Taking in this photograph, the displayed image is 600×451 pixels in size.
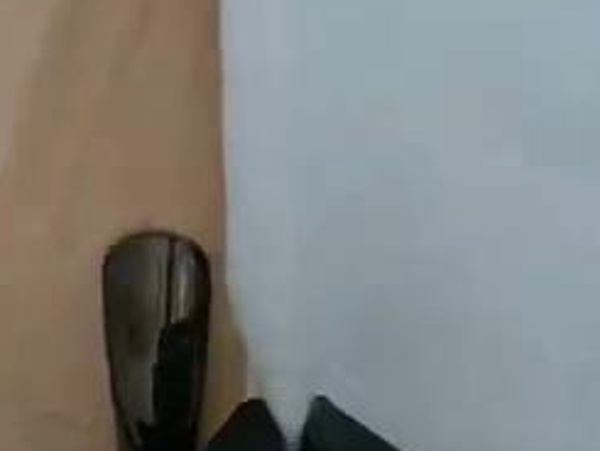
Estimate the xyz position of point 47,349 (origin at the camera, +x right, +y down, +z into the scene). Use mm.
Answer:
(-39, 19, 119)

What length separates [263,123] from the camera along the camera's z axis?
0.420ft

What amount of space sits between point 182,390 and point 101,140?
43 mm

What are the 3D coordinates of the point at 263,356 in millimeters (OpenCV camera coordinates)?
(-6, 20, 119)

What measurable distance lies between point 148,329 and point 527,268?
59 millimetres

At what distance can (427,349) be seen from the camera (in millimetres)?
121

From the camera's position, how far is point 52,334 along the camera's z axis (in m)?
0.119

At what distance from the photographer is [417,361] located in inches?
4.74

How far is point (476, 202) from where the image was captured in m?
0.127

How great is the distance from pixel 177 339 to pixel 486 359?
1.83 inches

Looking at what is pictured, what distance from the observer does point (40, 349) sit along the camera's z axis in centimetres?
11.9

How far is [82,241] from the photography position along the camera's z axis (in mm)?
123

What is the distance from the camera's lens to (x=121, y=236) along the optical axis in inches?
4.89

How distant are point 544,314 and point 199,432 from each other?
56mm

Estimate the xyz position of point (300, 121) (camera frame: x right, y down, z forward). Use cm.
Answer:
(0.0, -1.6, 12.8)

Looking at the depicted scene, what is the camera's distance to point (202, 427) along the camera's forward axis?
117mm

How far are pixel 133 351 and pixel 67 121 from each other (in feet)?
0.130

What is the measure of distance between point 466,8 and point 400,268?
0.144 ft
